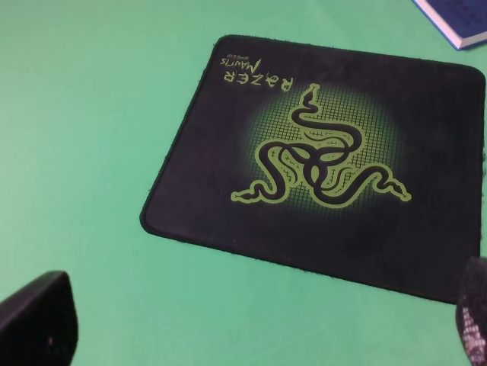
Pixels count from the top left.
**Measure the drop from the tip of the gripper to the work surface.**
23.1 centimeters

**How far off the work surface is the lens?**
35.2 centimeters

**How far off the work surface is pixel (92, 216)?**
0.0 centimeters

